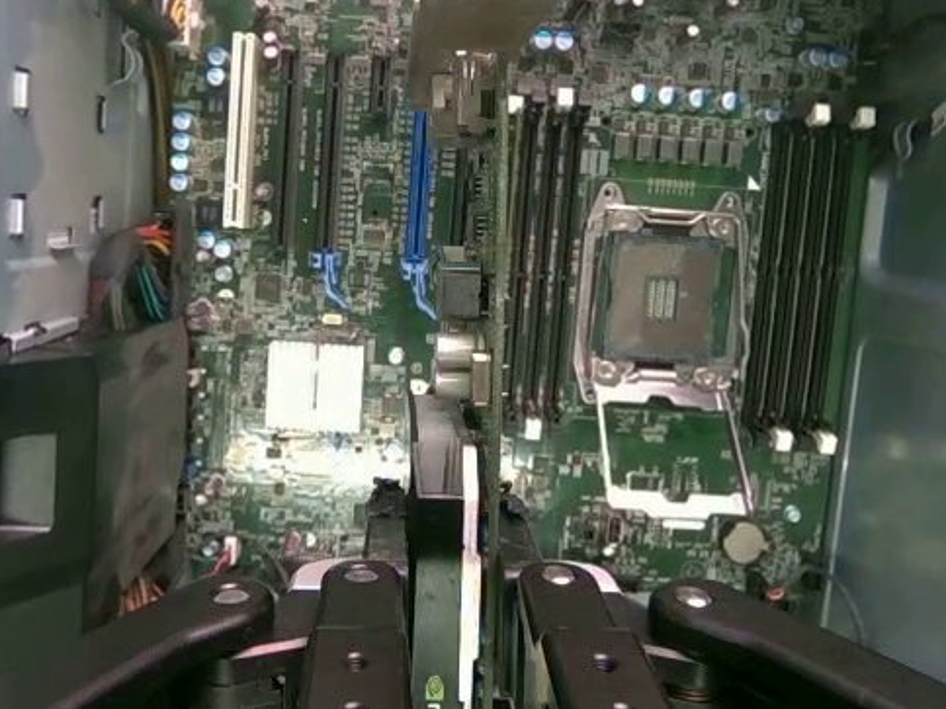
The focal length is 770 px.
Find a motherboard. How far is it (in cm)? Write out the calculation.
Location: (651, 217)
Endpoints: (198, 256), (855, 265)
Size in the image = √((855 − 198)² + (265 − 256)²) = 657 px
True size ≈ 30.4 cm
Distance = focal length × true size / size in the image = 770 × 30.4 / 657 = 35.6 cm
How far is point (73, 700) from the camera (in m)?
0.076
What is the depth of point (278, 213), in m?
0.351
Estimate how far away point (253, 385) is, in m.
0.361
